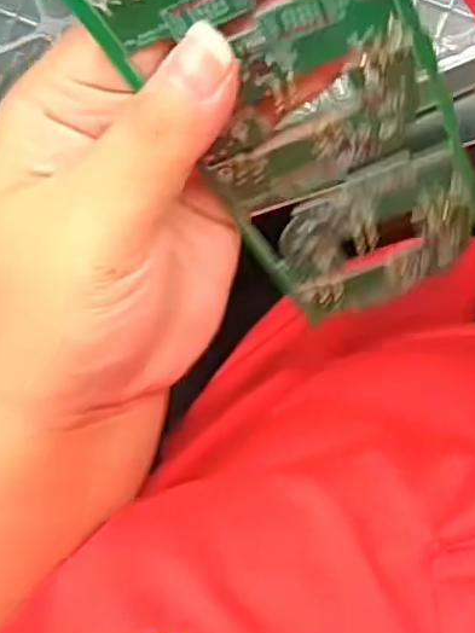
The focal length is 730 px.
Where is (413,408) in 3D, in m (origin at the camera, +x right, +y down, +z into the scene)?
(0.062, 0.031, 0.254)

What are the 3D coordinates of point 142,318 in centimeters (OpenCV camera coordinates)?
(-2.3, -0.1, 19.0)

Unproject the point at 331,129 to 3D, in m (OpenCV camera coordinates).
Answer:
(0.025, -0.050, 0.188)

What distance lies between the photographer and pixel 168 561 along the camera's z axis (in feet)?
0.745

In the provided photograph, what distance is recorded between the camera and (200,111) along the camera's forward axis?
0.165m

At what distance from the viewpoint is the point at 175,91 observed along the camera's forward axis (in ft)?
0.537

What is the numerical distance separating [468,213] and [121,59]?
0.369 feet

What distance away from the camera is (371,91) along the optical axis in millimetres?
179

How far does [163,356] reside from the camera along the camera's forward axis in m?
0.215

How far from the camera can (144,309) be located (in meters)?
0.189

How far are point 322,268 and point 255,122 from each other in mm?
60

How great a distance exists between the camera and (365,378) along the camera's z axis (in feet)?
0.977

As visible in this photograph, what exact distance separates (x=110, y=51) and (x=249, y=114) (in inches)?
1.47

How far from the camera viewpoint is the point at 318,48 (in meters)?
0.170

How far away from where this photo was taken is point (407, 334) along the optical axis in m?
0.333
